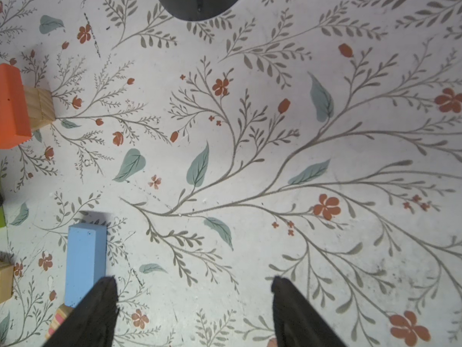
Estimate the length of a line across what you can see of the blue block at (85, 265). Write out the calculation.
True span ≈ 3.2 cm
Opposite edges: (66, 264), (105, 266)
Apparent span = √((105 - 66)² + (266 - 264)²) = 39 px
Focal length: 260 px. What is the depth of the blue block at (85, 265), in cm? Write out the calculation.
Depth = focal length · true span / apparent span = 260 · 3.2 / 39 = 21.3 cm
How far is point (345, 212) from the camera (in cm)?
16.4
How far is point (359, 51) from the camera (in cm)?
16.7
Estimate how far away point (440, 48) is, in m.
0.15
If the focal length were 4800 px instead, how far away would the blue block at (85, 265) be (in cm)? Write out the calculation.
Depth = focal length · true span / apparent span = 4800 · 3.2 / 39 = 393.8 cm
